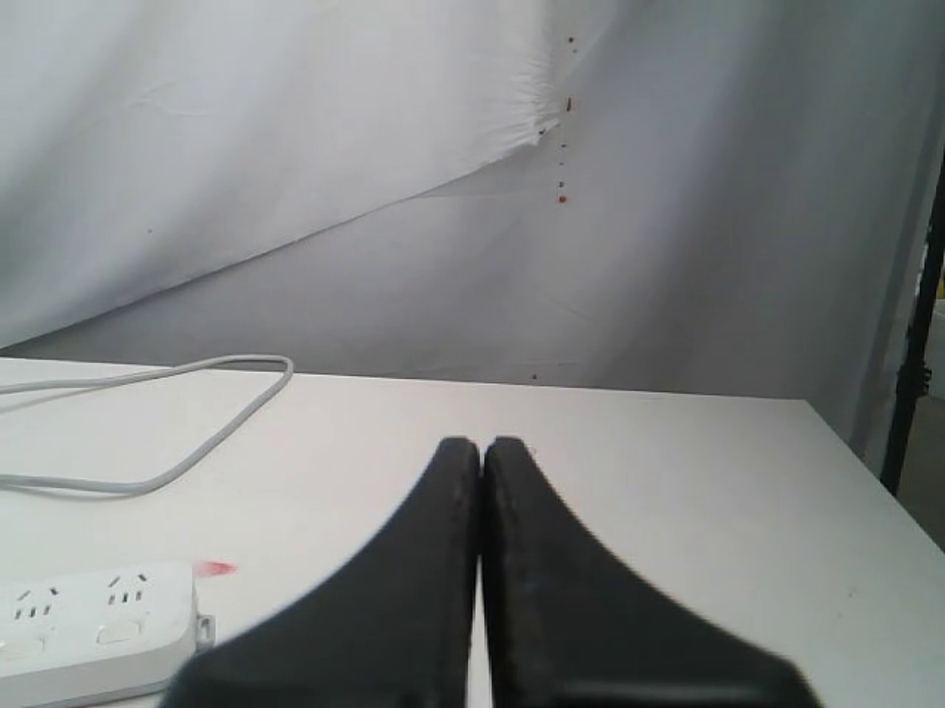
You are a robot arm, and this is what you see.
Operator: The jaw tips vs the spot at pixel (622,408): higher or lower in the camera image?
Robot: lower
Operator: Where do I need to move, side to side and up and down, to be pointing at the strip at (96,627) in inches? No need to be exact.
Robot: 7 inches to the left; 7 inches down
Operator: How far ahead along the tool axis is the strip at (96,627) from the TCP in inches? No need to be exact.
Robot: 7 inches
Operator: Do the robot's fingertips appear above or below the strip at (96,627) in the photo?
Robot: above
